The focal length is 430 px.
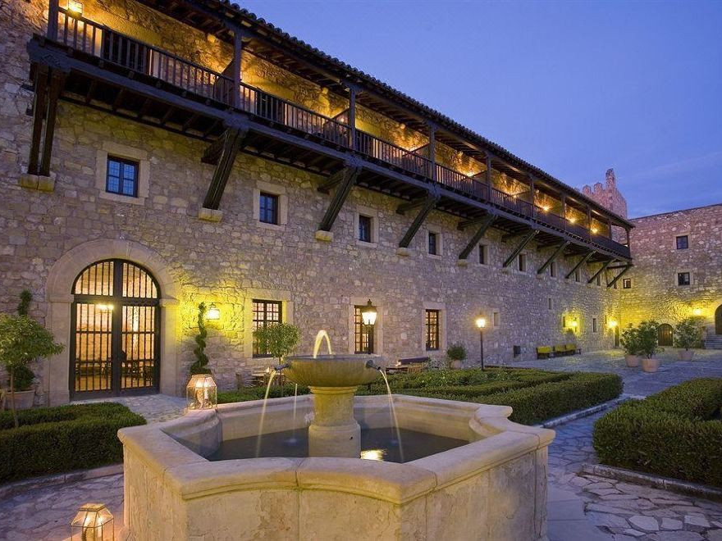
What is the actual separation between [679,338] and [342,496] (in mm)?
22784

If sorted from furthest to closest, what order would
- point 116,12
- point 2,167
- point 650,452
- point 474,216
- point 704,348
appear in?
point 704,348
point 474,216
point 116,12
point 2,167
point 650,452

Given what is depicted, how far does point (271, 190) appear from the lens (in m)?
12.0

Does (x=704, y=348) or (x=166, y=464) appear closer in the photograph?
(x=166, y=464)

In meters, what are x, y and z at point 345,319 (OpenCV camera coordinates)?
(-0.49, 1.51, 13.37)

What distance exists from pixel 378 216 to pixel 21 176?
9572 millimetres

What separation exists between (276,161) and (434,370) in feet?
28.1

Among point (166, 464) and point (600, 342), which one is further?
point (600, 342)

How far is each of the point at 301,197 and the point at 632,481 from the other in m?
10.1

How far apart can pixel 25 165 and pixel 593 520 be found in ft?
35.2

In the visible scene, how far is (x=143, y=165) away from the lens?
32.6 ft

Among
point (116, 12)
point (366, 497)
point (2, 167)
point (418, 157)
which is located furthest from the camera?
point (418, 157)

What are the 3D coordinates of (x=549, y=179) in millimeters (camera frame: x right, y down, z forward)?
(8797, -4233, 20216)

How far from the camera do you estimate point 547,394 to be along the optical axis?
7.98 meters

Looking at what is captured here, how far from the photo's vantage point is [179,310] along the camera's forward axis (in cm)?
1007

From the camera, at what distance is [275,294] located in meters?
11.8

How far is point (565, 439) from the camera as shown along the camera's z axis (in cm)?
706

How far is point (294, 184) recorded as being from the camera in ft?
41.2

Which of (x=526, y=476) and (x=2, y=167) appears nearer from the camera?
(x=526, y=476)

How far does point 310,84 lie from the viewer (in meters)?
13.4

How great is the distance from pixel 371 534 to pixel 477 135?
15.9m

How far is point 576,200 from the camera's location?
23018 millimetres

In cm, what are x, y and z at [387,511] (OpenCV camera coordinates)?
(15, 134, 241)
